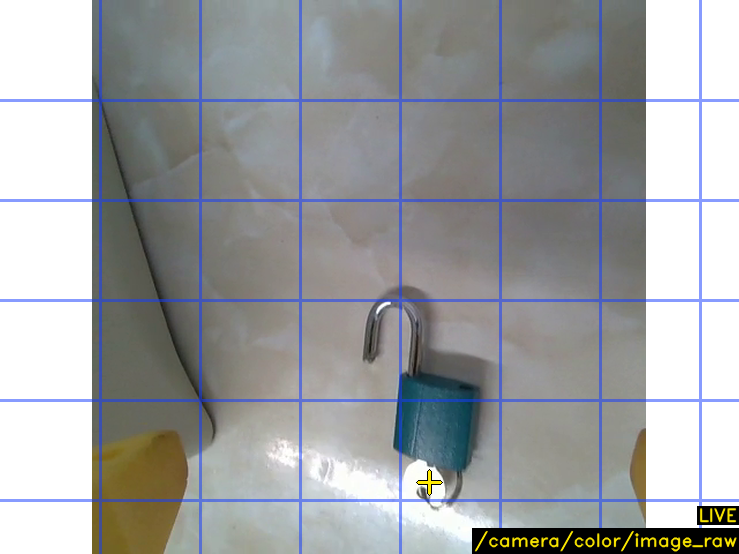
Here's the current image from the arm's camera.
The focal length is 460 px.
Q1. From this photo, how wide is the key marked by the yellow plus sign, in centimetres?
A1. 1.5 cm

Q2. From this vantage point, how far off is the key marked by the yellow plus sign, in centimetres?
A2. 14.2 cm

